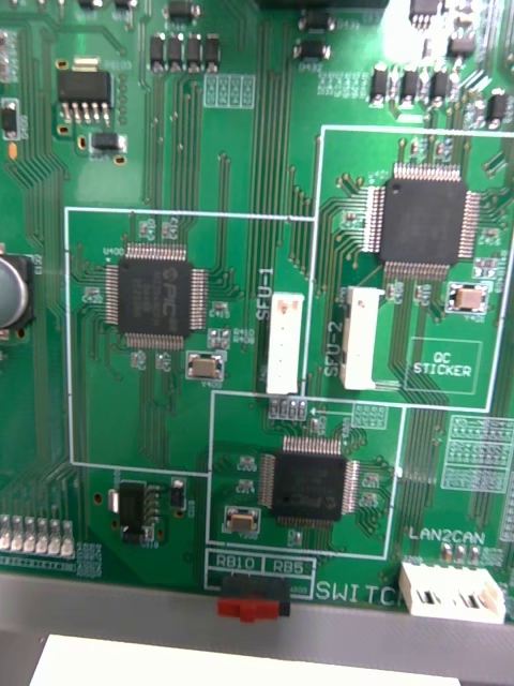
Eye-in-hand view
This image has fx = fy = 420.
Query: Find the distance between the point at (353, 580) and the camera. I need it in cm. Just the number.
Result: 6.2
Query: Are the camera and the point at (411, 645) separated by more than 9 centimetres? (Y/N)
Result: N
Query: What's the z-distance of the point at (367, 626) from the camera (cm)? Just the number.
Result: 6.4
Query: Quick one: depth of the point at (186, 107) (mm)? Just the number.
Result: 52
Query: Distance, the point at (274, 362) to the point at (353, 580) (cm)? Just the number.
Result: 3.6
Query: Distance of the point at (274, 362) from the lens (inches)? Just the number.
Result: 2.2
